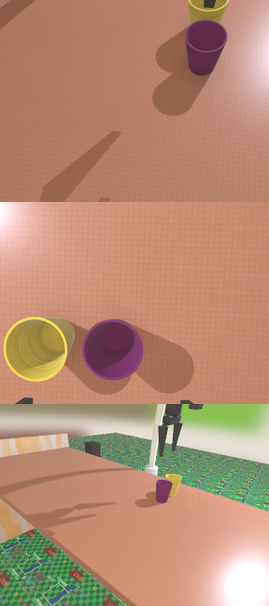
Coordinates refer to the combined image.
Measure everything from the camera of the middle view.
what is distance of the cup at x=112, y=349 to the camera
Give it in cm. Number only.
39

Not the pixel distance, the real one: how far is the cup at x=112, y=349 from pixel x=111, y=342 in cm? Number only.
1

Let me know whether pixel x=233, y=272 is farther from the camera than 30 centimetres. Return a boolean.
True

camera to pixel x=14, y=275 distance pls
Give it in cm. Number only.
38

